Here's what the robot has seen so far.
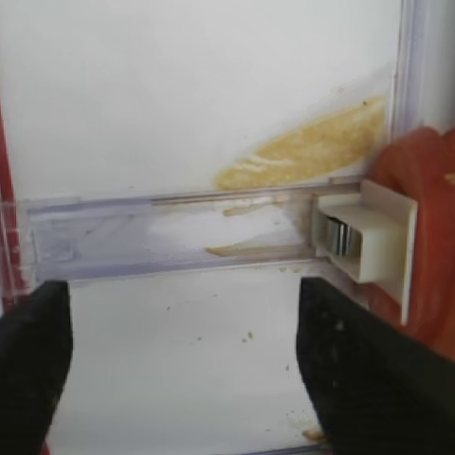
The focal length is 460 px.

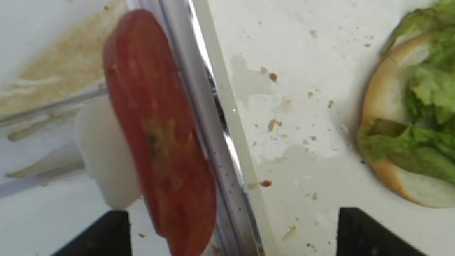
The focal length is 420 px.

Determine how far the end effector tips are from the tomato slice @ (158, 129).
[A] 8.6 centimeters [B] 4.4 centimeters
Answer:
[B] 4.4 centimeters
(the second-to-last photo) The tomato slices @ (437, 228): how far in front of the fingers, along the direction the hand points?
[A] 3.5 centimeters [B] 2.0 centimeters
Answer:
[A] 3.5 centimeters
